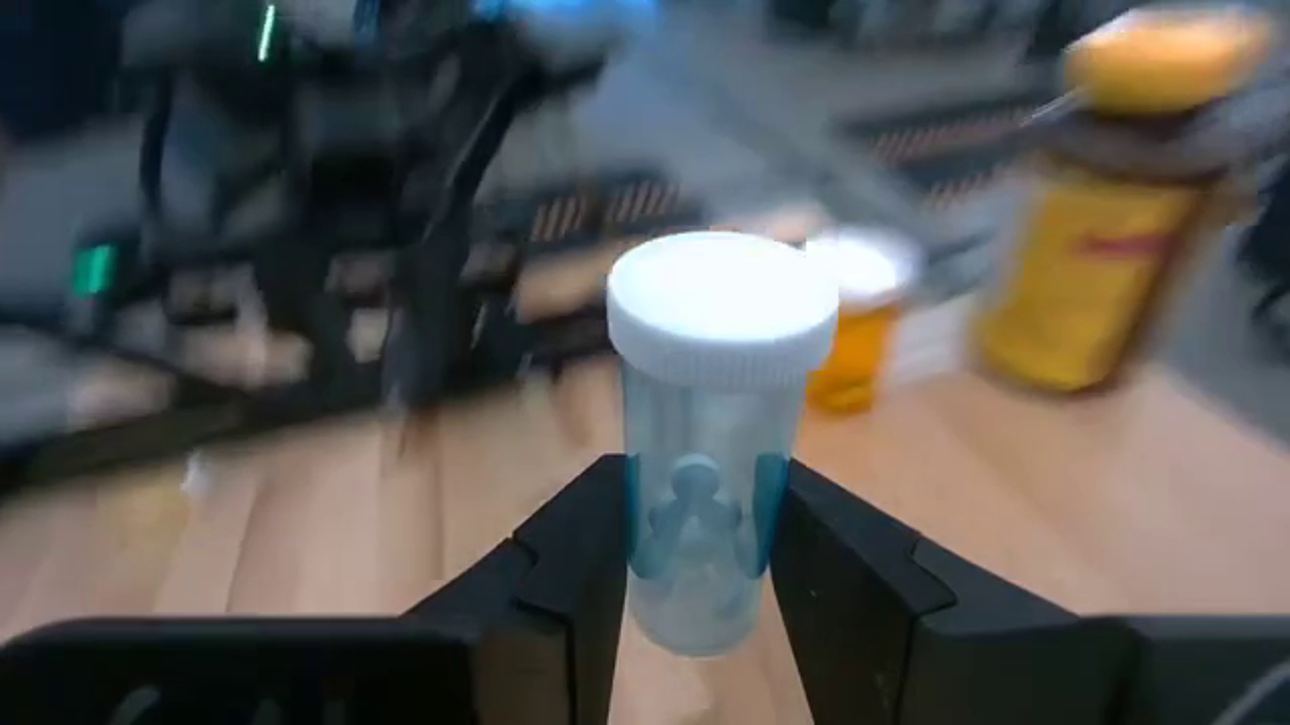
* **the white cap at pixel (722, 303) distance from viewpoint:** 7.9 cm
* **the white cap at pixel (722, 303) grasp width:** 2.8 cm
